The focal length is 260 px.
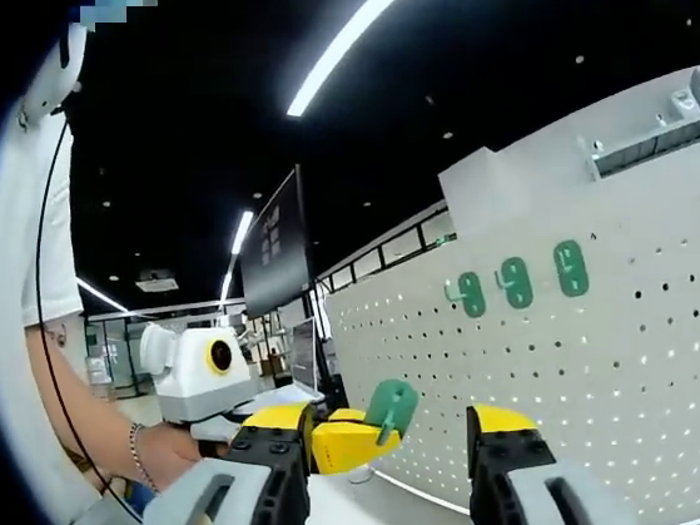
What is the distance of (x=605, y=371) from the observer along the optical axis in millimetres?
119

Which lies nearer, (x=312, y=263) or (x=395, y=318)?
(x=395, y=318)

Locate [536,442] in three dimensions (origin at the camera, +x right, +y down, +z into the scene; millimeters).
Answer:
(57, 57, 53)

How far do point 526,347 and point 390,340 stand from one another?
0.629ft

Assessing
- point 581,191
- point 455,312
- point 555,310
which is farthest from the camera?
point 455,312

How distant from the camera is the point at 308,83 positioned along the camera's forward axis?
1473 mm

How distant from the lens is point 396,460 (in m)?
0.347

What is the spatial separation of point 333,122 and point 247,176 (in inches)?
43.15

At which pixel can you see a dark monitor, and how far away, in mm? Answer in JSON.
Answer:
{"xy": [274, 243], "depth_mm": 824}

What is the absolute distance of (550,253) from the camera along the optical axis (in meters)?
0.168

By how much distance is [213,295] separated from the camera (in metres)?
5.592

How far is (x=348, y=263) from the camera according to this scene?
5321 millimetres

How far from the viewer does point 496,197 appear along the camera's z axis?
95.00 inches

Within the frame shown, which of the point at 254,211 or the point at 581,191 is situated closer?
the point at 581,191

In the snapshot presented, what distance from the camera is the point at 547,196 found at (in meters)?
2.003

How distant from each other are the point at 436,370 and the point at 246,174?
288.4 centimetres

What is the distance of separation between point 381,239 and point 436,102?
2.864m

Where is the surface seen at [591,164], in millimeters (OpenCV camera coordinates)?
(1714, -783, 1232)
